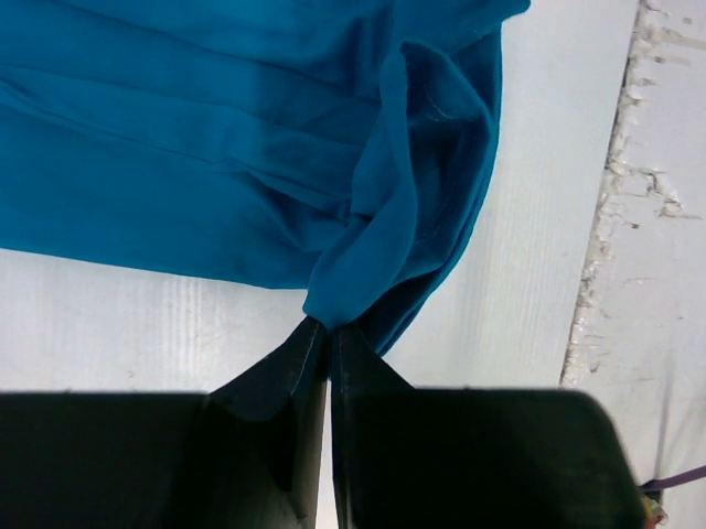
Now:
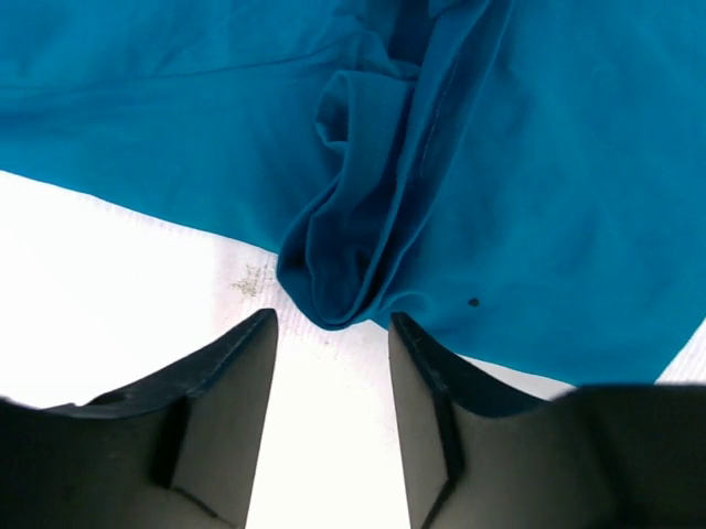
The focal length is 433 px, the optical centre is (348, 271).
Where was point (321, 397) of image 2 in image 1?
out of view
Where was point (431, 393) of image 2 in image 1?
on the gripper
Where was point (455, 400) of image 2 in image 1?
on the gripper
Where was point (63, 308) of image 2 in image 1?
out of view
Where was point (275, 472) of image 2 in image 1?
out of view
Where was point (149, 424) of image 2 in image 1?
on the gripper
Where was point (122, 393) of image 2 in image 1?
on the gripper
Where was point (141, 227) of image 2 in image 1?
out of view
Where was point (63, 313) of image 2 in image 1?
out of view
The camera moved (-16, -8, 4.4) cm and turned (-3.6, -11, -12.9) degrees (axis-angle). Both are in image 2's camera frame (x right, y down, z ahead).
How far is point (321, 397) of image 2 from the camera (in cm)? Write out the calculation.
Same point in image 1: out of view, so can't triangulate
Estimated depth ≈ 22.7 cm
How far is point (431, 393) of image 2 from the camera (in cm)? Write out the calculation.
Same point in image 1: it moves with the camera, so can't triangulate
Estimated depth ≈ 7.8 cm
